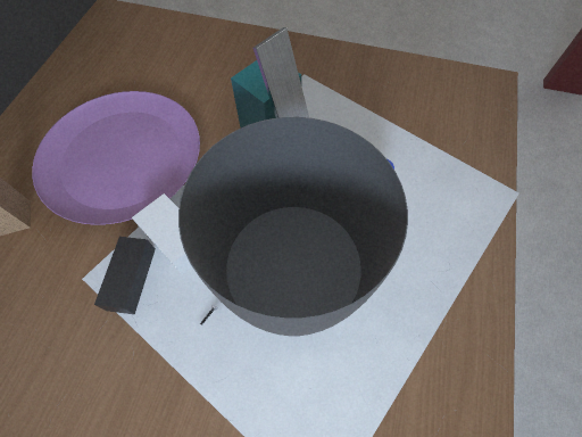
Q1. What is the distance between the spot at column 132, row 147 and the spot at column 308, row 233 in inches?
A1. approximately 14in

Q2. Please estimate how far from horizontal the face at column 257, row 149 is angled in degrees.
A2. approximately 88°

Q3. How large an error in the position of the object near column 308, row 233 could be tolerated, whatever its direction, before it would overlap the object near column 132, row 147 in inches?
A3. approximately 4in

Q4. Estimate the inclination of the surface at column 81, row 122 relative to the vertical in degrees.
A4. approximately 69°

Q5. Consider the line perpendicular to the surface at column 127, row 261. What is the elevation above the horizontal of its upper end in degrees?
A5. approximately 90°

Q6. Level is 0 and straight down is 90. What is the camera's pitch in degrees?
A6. approximately 63°

